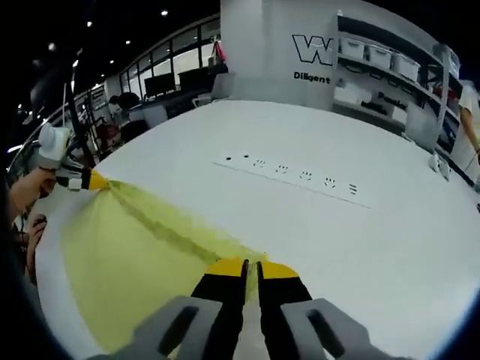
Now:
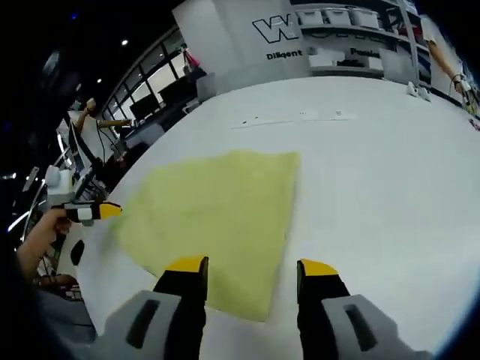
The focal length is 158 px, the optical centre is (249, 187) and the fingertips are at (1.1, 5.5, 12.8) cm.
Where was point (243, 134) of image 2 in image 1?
[221, 178]
